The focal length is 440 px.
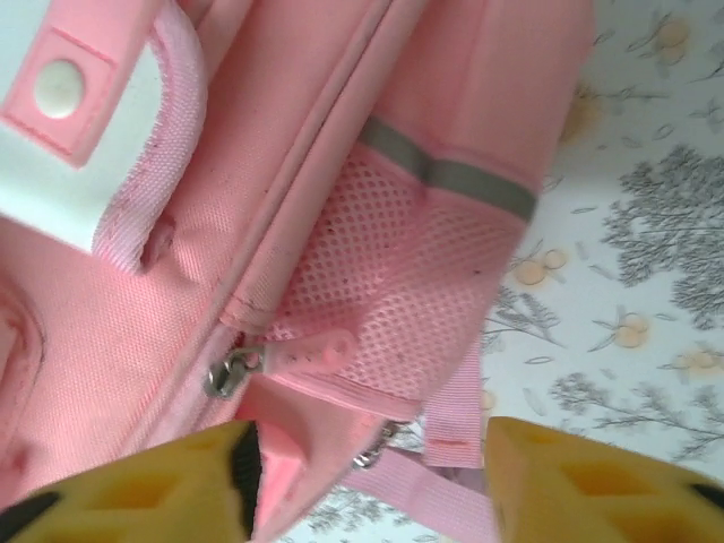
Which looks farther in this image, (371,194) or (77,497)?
(371,194)

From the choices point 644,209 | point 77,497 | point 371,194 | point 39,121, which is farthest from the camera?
point 644,209

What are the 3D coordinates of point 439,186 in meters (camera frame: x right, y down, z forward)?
(0.021, -0.024, 0.126)

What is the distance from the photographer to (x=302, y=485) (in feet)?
0.467

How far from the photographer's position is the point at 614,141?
0.178 metres

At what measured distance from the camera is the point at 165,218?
10.7 cm

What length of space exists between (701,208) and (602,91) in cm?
6.1

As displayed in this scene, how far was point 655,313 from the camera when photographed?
180 mm

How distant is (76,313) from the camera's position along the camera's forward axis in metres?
0.110

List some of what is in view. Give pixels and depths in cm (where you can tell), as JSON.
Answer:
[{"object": "pink strap", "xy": [453, 407], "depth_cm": 19.9}, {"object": "mesh pocket", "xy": [396, 295]}]

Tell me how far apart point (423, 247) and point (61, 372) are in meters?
0.101

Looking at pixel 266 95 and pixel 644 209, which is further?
pixel 644 209

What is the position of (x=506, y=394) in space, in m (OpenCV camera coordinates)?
(0.062, 0.054, 0.194)

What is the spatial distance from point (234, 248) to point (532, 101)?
93 millimetres

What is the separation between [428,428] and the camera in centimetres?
20.2

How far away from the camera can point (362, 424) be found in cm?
13.8

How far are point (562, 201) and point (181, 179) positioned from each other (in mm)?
148

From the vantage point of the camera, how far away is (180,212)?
0.108m
